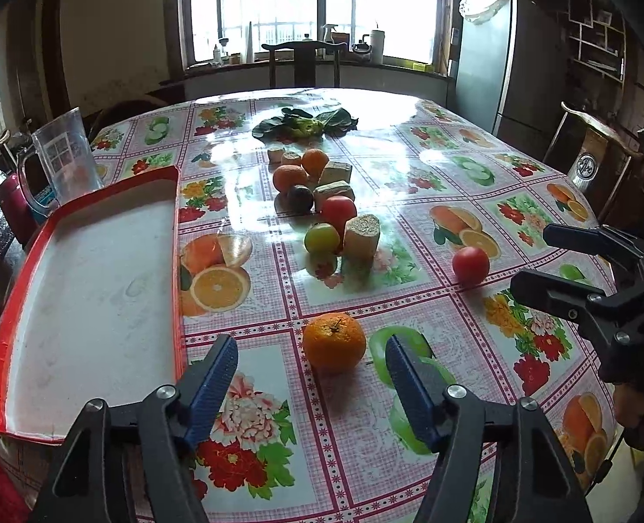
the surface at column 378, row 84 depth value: 140 cm
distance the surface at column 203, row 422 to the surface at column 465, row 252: 21 cm
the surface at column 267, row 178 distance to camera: 31 cm
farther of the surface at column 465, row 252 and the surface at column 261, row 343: the surface at column 465, row 252
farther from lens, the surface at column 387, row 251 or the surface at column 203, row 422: the surface at column 387, row 251
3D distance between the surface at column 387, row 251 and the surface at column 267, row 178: 17 cm
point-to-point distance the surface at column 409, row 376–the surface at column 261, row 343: 10 cm
